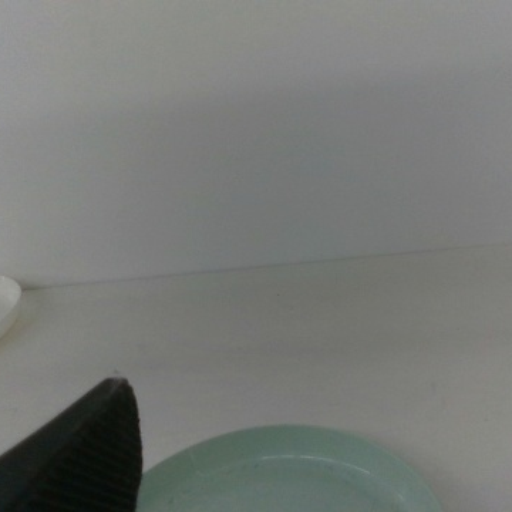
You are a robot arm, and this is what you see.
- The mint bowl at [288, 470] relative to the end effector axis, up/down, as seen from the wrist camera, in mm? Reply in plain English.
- The gripper's vertical error to the mint bowl at [288, 470], expressed in its own frame, is 177 mm down.
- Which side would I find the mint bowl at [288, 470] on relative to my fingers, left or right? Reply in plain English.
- Horizontally, the mint bowl at [288, 470] is offset from the gripper to the left.
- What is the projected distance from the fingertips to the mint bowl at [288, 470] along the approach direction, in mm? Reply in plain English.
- Only counting the approach direction, the mint bowl at [288, 470] is forward of the fingertip plane by 215 mm.
